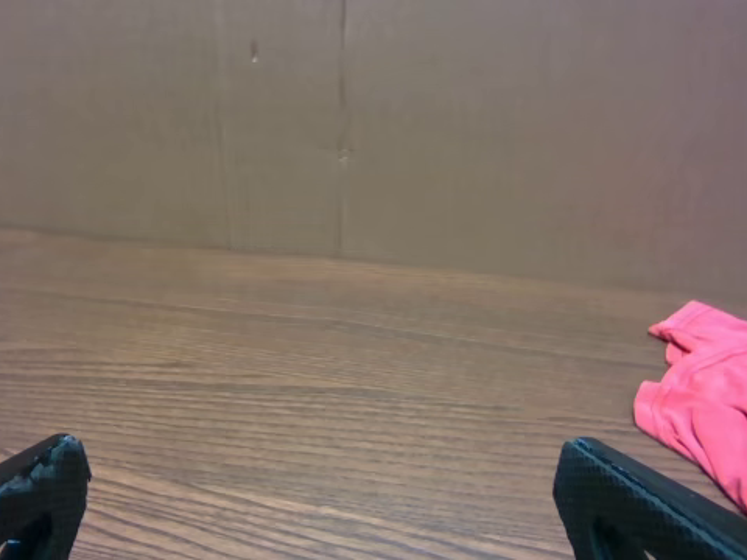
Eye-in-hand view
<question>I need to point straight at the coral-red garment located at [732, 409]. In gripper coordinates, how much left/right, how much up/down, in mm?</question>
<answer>Right: 302 mm / down: 170 mm</answer>
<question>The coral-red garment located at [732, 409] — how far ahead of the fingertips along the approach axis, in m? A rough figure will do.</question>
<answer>0.23 m</answer>
